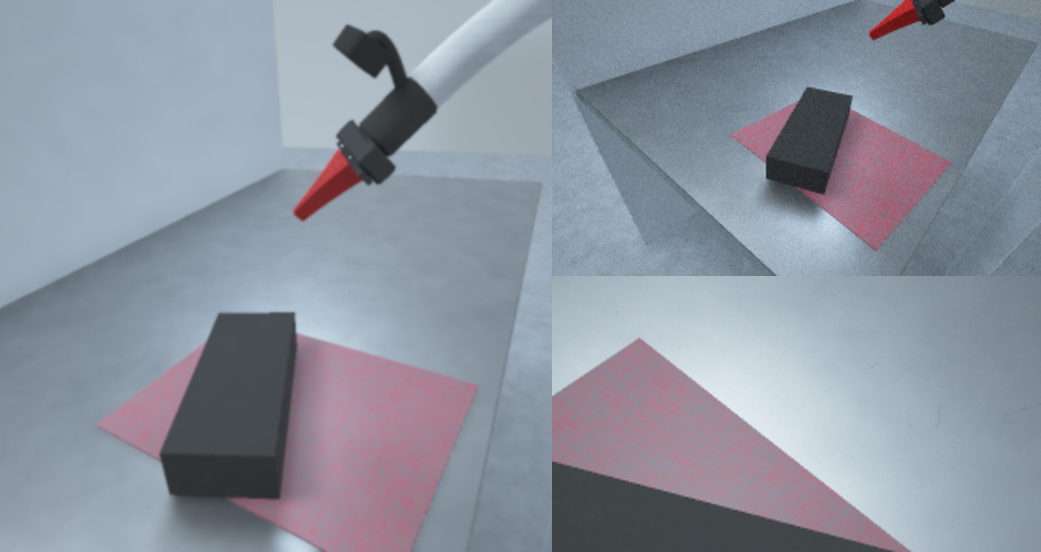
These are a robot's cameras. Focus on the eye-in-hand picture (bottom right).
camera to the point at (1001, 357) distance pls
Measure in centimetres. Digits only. 47.0
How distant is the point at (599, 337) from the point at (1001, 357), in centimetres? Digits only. 20.5
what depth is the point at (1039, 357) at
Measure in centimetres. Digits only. 47.3
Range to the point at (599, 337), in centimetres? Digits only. 45.1
